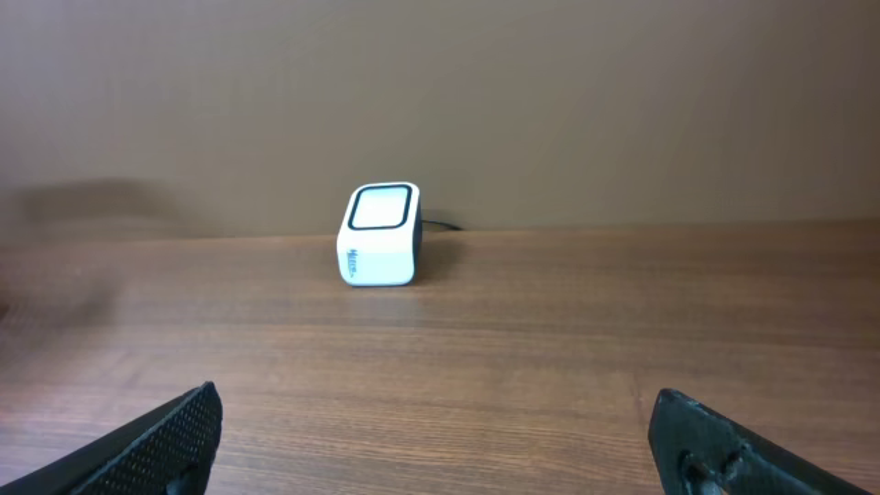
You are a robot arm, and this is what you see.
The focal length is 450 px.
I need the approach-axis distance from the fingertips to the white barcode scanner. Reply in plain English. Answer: Along the tool axis, the white barcode scanner sits beyond the tool tip by 15.7 inches.
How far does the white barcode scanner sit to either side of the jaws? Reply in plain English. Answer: Compared with the fingertips, the white barcode scanner sits off to the side by 2.6 inches to the left.
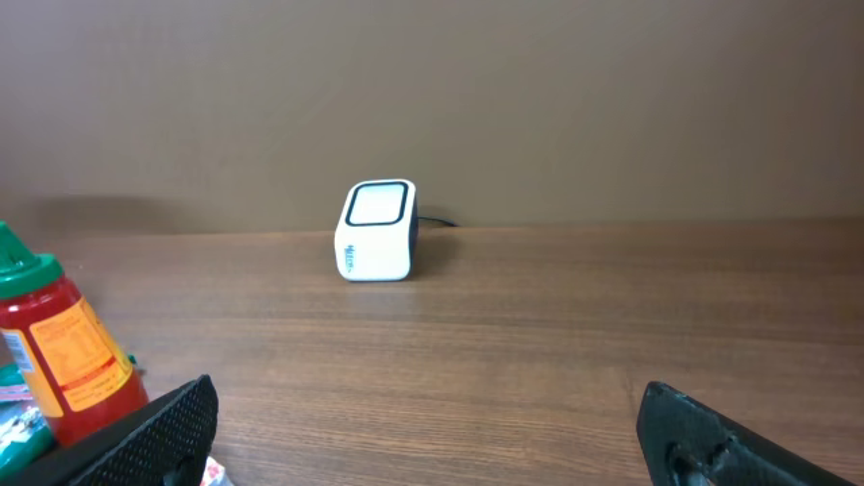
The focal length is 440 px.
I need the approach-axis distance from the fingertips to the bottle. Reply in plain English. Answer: Along the tool axis, the bottle sits beyond the tool tip by 6.3 inches.
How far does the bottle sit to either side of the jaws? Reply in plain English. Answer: Compared with the fingertips, the bottle sits off to the side by 9.5 inches to the left.
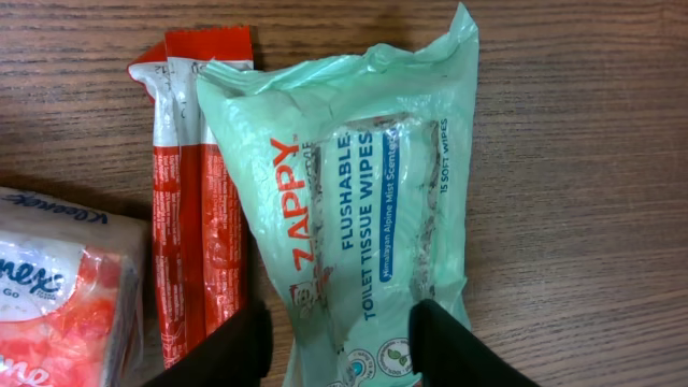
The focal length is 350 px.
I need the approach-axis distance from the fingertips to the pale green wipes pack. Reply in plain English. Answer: Along the tool axis, the pale green wipes pack sits beyond the tool tip by 0.5 inches.
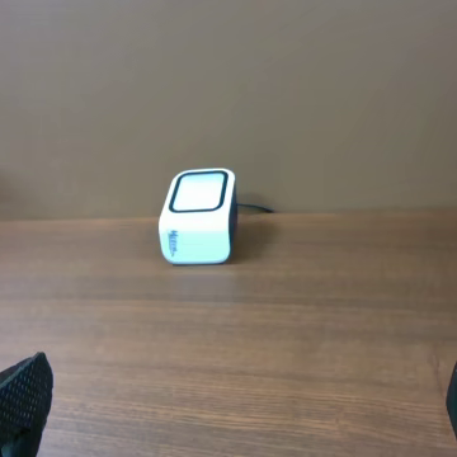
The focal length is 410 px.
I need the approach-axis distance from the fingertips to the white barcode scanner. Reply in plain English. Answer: Along the tool axis, the white barcode scanner sits beyond the tool tip by 15.6 inches.
